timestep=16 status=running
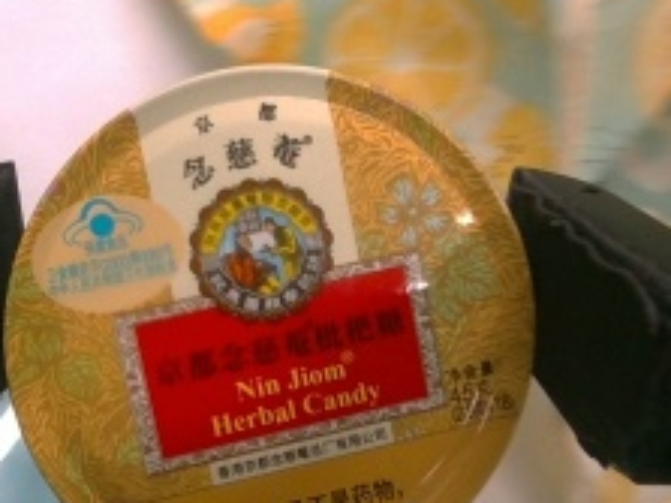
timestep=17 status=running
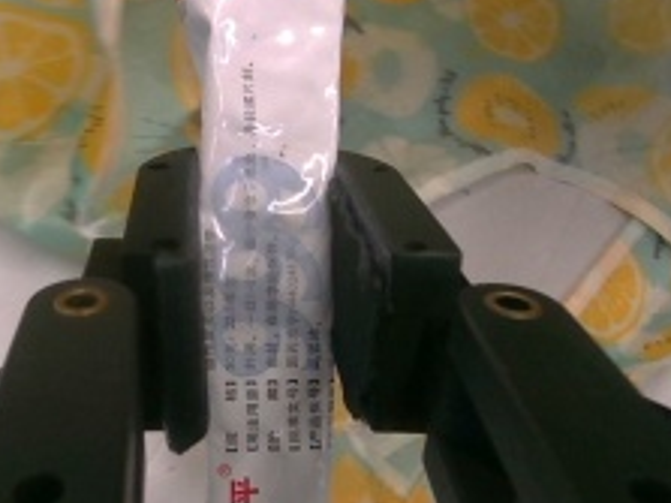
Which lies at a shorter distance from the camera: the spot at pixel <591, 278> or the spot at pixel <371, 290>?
the spot at pixel <371, 290>
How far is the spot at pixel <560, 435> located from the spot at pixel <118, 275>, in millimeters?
approximately 53 millimetres
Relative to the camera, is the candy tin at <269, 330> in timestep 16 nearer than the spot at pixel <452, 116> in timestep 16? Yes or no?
yes
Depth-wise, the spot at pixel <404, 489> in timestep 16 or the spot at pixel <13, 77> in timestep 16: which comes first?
the spot at pixel <404, 489> in timestep 16
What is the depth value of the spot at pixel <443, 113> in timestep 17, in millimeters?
approximately 297 millimetres
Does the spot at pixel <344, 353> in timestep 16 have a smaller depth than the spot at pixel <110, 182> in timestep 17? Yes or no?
yes
